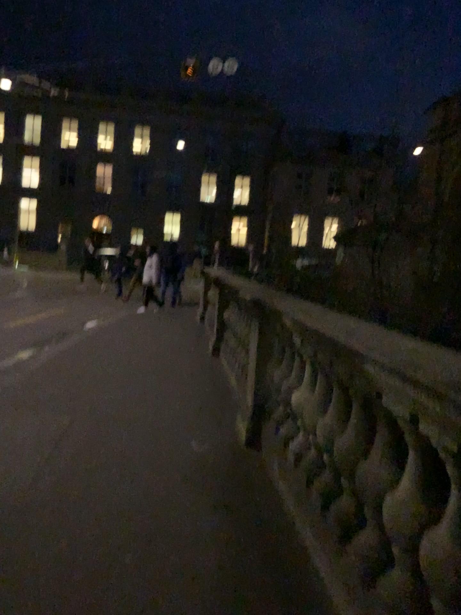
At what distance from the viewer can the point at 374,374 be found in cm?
151

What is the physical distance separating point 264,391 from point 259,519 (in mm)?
1032

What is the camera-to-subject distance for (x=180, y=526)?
2.60m

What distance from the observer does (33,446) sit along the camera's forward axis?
3.62 m

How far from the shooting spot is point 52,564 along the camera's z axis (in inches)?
88.1

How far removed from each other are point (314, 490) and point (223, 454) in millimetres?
1247

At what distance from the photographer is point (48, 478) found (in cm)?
312

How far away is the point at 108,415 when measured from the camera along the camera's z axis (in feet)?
14.2

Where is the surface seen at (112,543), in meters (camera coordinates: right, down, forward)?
(-0.55, 1.14, 2.42)

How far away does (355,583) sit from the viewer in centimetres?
184

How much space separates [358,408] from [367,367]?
0.62m

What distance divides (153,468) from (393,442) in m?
1.98

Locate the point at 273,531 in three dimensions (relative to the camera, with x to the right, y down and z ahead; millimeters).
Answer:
(223, 1160, 2598)

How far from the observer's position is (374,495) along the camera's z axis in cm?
185

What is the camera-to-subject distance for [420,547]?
1376mm

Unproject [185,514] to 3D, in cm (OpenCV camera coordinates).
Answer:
(-24, 113, 273)
